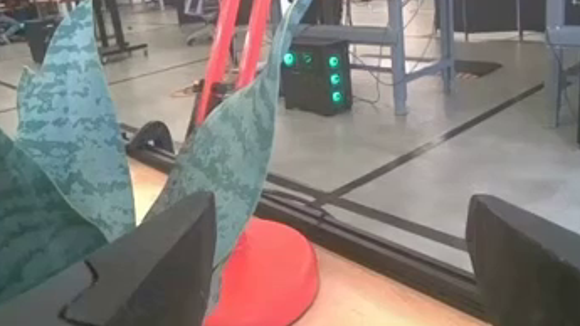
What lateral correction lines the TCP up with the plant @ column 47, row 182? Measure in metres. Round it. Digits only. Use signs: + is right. -0.08
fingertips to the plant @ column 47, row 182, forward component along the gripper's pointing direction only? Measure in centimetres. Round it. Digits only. 4
